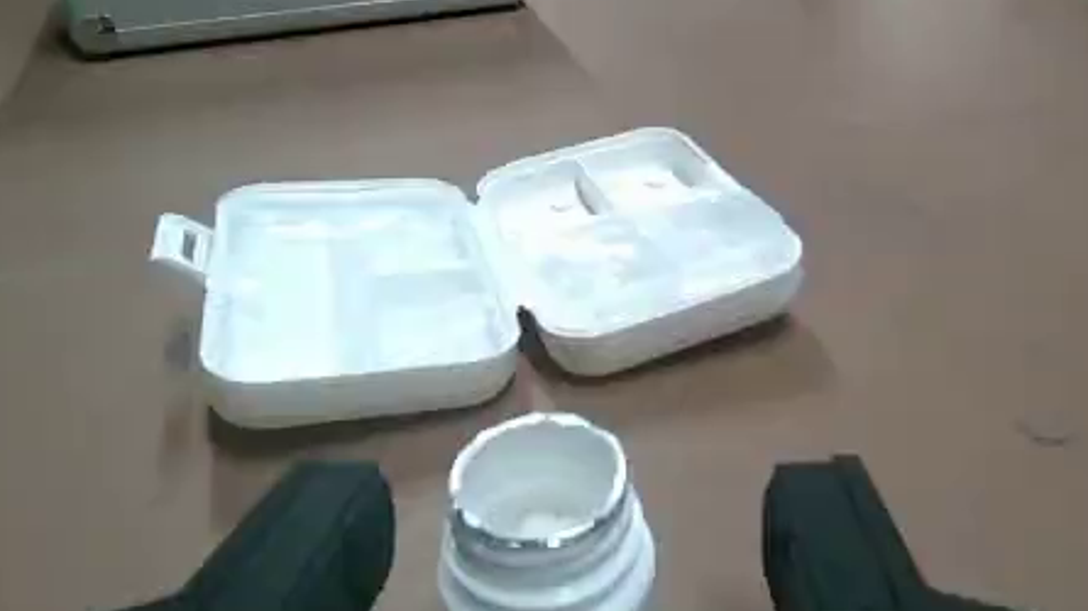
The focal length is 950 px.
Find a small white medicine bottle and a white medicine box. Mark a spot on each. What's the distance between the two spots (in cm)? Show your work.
Small white medicine bottle: at (548, 582), depth ≈ 12.9 cm
White medicine box: at (487, 272), depth ≈ 26.7 cm
Offset across the image ≈ 4.3 cm
Depth offset = 26.7 − 12.9 = 13.8 cm
Straight-line distance = √(offset across the image² + depth offset²) = √(4.3² + 13.8²) = 14.5 cm
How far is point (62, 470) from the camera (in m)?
0.216
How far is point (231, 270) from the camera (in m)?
0.254
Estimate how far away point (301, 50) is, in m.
0.509
